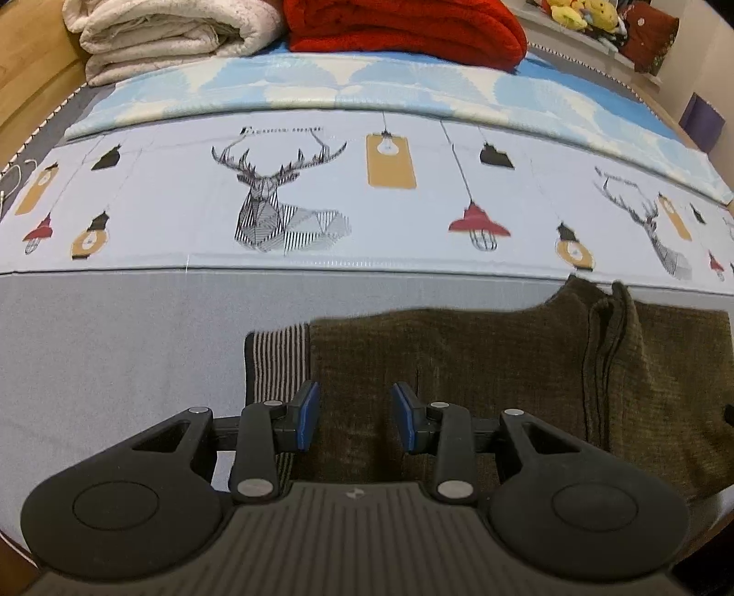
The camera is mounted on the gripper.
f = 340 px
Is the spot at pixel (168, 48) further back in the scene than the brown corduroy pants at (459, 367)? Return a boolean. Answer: True
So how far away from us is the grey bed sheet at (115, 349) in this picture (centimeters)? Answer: About 27.3 centimeters.
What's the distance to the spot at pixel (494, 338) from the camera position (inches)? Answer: Looks like 10.5 inches.
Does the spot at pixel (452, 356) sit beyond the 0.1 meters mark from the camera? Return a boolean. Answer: True
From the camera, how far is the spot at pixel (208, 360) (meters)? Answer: It's 0.278 meters away.
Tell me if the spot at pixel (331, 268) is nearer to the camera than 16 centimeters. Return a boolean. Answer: False
